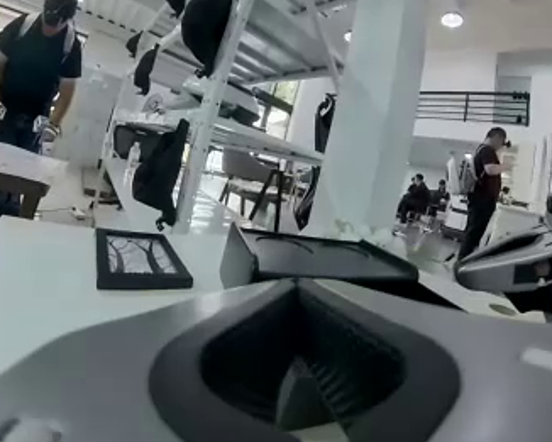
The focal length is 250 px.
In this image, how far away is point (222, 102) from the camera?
897mm

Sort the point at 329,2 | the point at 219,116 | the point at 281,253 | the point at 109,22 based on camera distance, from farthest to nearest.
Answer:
1. the point at 109,22
2. the point at 329,2
3. the point at 219,116
4. the point at 281,253

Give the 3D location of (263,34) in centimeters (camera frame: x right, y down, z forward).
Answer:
(-6.4, -74.1, 84.9)

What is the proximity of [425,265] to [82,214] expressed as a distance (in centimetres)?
373.5

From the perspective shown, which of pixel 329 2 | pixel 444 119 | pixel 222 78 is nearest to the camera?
pixel 222 78

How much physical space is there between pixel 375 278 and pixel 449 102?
22.824ft

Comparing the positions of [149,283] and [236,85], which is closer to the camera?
[149,283]

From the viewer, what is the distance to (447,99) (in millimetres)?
5008

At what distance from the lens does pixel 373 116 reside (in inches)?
28.50

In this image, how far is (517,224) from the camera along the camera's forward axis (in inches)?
68.27

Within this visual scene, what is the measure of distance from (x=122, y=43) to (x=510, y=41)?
8.827 metres

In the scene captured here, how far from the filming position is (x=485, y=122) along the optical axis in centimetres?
457.6

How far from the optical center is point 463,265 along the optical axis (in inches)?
8.48

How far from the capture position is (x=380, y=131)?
2.329 ft

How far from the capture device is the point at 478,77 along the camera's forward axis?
4.512 metres

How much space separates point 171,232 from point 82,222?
2190 millimetres

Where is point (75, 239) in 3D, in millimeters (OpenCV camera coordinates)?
(-295, 41, 338)

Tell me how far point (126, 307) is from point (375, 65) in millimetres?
905

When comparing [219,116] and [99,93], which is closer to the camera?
[219,116]

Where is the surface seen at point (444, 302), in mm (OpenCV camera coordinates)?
(206, 112, 288)

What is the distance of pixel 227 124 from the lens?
660 mm

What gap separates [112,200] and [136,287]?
295.8 centimetres

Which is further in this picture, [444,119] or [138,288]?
[444,119]
